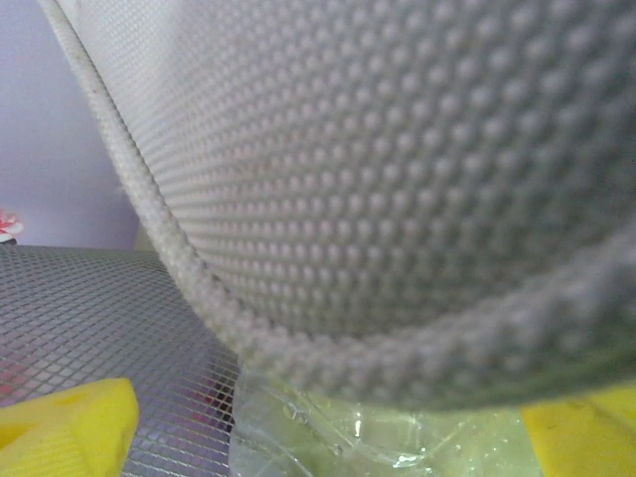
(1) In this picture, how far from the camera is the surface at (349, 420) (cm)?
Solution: 14.7
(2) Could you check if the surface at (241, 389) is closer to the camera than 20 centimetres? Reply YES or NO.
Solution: YES
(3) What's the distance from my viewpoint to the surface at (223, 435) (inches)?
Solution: 5.8
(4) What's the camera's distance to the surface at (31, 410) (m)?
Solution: 0.073
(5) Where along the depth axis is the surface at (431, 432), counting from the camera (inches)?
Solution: 5.0
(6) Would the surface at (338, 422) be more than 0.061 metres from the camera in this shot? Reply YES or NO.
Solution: YES
